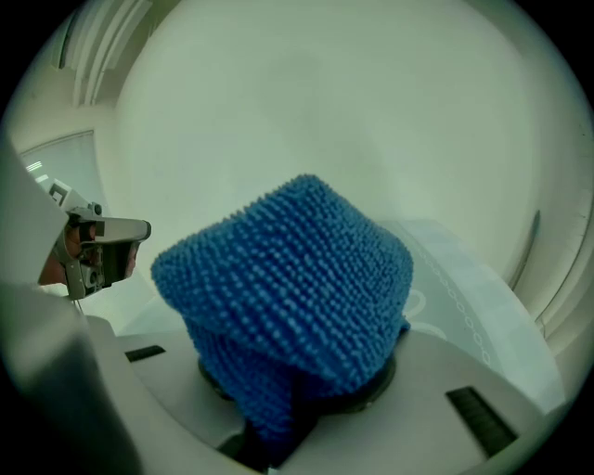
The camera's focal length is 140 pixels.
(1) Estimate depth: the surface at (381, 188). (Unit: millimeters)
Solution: From the viewpoint of this photo, the surface at (381, 188) is 390 mm away.
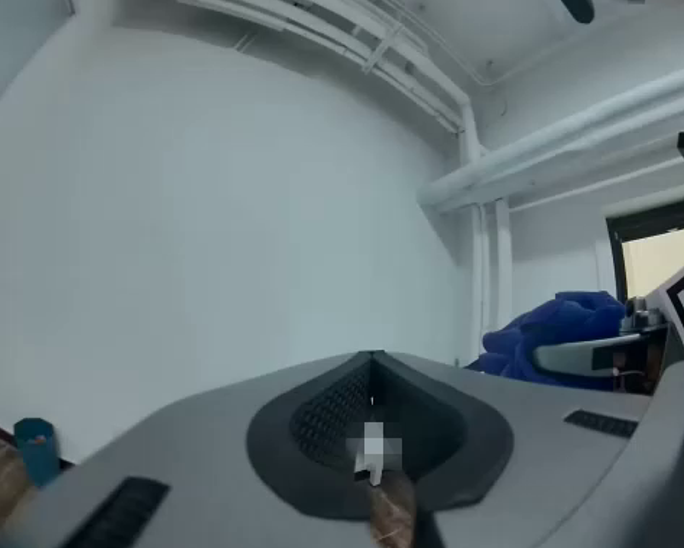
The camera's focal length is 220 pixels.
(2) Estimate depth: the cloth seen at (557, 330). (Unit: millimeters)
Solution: From the viewpoint of this photo, the cloth seen at (557, 330) is 150 mm away.
